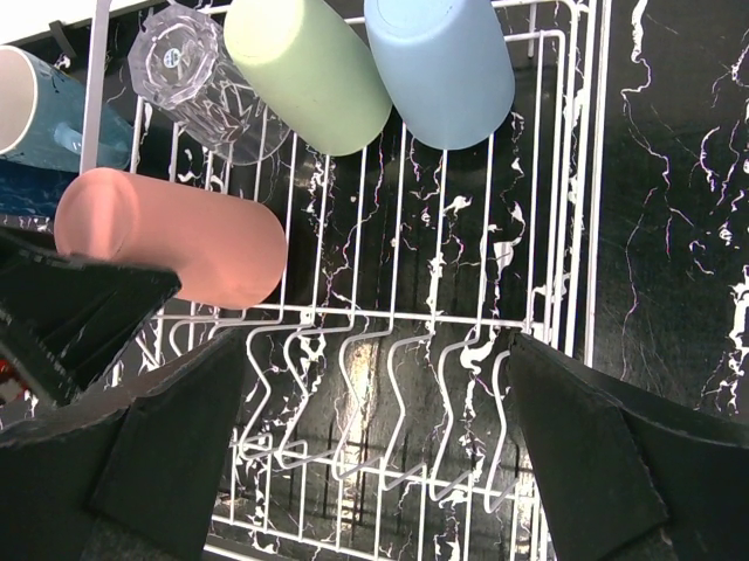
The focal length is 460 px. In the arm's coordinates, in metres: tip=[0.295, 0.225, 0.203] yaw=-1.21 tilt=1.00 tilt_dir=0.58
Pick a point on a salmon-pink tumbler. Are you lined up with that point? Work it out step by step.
Salmon-pink tumbler: pixel (219, 240)
Going straight down, the gripper lands at: (464, 336)
Offset right in the picture ≈ -0.134 m
Offset up in the picture ≈ 0.061 m
Picture right, in the arm's axes = (cos(yaw), sin(yaw)) = (cos(-1.21), sin(-1.21)) = (0.353, -0.936)
Picture up, in the arm's axes = (-sin(yaw), cos(yaw)) = (0.936, 0.353)
Move = offset right × picture right + offset up × picture up = -0.134 × (0.353, -0.936) + 0.061 × (0.936, 0.353) = (0.010, 0.147) m
Target = tip + move = (0.295, 0.225) + (0.010, 0.147) = (0.305, 0.372) m
Distance to move = √(0.010² + 0.147²) = 0.147 m
Lined up (within 0.02 m)? 0.147 ≥ 0.02, so no
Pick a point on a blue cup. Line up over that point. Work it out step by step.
Blue cup: pixel (42, 102)
Going straight down, the gripper lands at: (464, 336)
Offset right in the picture ≈ -0.282 m
Offset up in the picture ≈ 0.171 m
Picture right, in the arm's axes = (cos(yaw), sin(yaw)) = (cos(-1.21), sin(-1.21)) = (0.353, -0.936)
Picture up, in the arm's axes = (-sin(yaw), cos(yaw)) = (0.936, 0.353)
Move = offset right × picture right + offset up × picture up = -0.282 × (0.353, -0.936) + 0.171 × (0.936, 0.353) = (0.061, 0.324) m
Target = tip + move = (0.295, 0.225) + (0.061, 0.324) = (0.356, 0.549) m
Distance to move = √(0.061² + 0.324²) = 0.330 m
Lined up before the move (within 0.02 m)? 0.330 ≥ 0.02, so no
